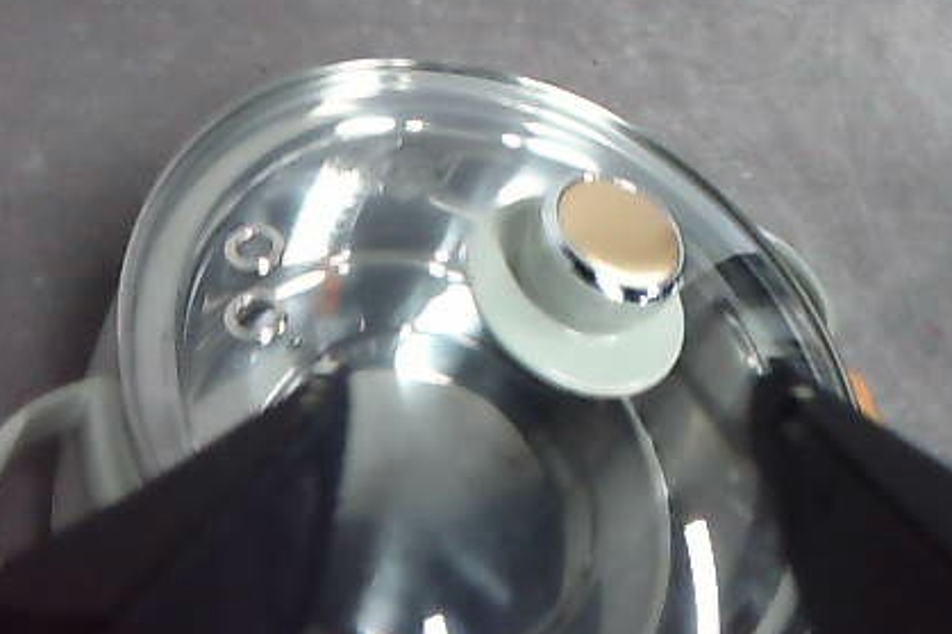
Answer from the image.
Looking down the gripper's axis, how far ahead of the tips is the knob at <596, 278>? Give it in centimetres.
13.0 centimetres
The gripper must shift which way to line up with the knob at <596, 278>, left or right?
right
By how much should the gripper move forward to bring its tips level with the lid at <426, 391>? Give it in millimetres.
228 millimetres
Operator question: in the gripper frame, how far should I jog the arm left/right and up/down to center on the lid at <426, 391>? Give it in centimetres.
left by 5.0 centimetres, down by 14.0 centimetres
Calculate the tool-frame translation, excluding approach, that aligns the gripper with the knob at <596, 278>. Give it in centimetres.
right by 1.1 centimetres, down by 4.5 centimetres
